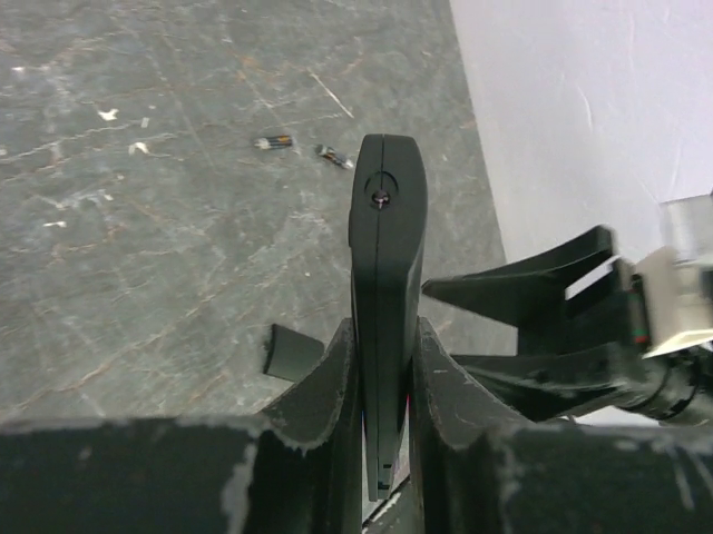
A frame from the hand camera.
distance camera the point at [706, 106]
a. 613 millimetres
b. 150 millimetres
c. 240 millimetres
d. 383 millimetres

a

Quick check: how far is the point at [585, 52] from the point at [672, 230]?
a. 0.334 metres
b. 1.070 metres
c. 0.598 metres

c

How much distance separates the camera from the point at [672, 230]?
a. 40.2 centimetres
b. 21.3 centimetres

b

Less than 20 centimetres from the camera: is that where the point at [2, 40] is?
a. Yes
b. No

b

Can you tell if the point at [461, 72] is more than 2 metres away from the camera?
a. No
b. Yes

a

